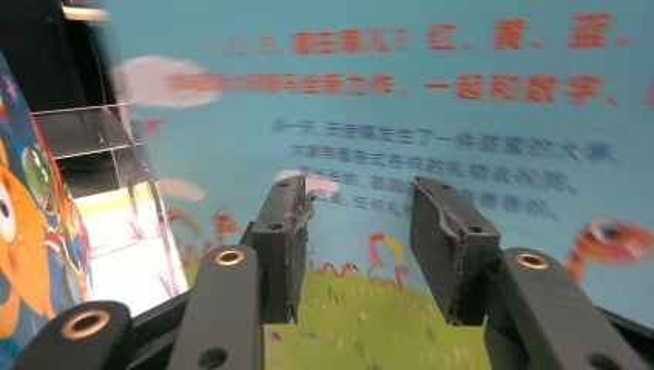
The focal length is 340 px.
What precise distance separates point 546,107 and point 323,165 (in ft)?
0.259

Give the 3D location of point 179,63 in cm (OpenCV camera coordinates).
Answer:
(-6.7, -5.5, 15.2)

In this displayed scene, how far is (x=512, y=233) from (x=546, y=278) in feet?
0.147

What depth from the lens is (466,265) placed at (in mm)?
73

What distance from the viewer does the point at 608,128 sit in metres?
0.096

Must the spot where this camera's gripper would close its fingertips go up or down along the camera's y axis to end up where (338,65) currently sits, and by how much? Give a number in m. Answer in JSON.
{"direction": "up", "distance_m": 0.052}

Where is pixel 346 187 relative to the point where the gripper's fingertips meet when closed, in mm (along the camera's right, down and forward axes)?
(-2, -7, 22)

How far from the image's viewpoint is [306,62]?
128mm

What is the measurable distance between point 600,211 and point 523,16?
0.209 ft

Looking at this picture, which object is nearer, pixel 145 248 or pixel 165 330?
pixel 165 330

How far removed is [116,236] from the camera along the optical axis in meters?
0.326

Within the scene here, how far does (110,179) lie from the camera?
5.247ft

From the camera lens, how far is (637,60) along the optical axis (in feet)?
0.294

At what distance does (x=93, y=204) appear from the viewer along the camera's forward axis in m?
0.369

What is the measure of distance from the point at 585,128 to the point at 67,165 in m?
1.906

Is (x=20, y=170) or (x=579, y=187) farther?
(x=20, y=170)

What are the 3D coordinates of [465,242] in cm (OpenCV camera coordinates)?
(2.9, 1.2, 7.1)

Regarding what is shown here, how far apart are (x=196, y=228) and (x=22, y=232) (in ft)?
0.280

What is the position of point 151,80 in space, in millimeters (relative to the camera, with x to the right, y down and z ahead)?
(-85, -51, 160)

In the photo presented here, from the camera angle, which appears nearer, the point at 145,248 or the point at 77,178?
the point at 145,248

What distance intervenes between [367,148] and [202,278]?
82 mm

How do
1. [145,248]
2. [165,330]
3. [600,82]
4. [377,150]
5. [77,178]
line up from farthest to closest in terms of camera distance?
[77,178]
[145,248]
[377,150]
[600,82]
[165,330]

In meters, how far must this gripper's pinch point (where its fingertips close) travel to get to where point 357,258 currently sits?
0.036

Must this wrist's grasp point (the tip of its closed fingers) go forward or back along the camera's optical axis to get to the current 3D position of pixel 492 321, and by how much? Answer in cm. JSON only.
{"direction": "back", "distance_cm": 4.3}

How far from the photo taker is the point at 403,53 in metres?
0.114

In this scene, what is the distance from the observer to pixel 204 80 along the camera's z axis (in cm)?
14.9

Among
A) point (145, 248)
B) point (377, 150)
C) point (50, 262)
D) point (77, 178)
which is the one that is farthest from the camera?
point (77, 178)
